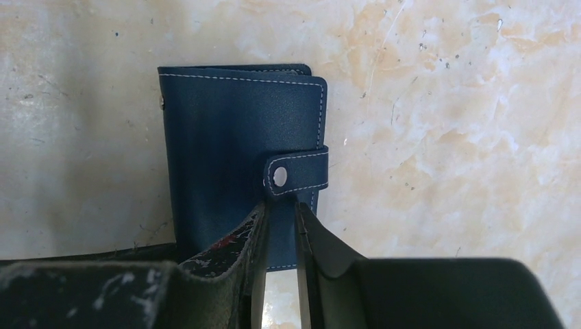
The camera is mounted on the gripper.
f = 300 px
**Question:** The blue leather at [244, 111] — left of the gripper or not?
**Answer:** yep

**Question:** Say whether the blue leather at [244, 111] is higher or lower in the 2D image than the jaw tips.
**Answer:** higher

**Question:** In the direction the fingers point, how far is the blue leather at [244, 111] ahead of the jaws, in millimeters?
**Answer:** 28 mm

